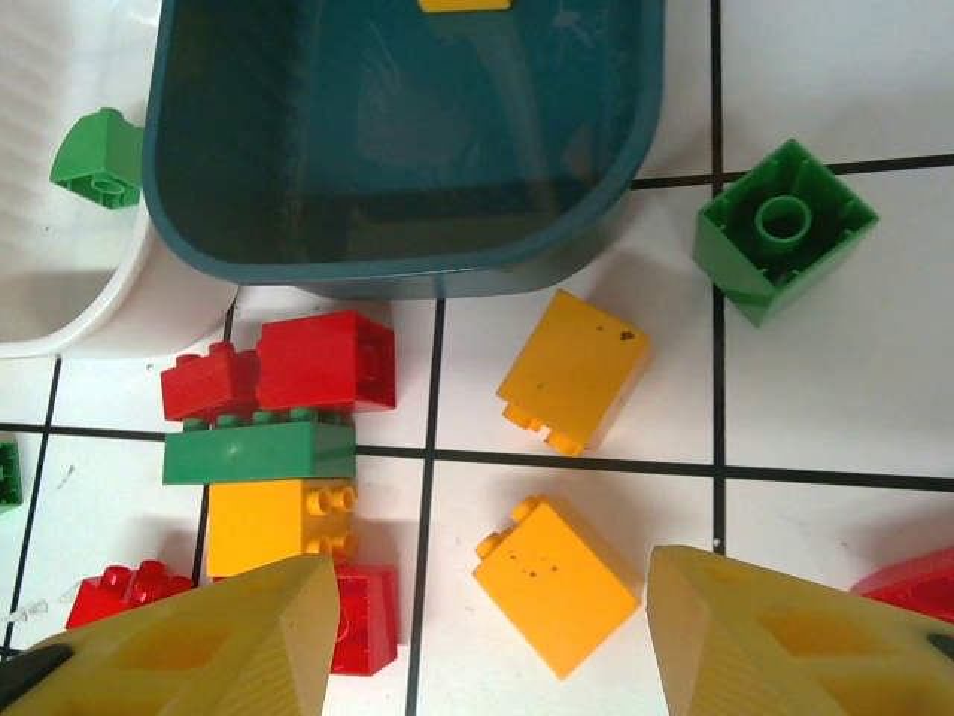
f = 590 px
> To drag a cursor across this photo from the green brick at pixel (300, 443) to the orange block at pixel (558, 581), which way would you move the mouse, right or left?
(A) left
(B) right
B
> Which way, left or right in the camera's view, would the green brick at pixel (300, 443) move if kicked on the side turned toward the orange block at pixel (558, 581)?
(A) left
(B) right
A
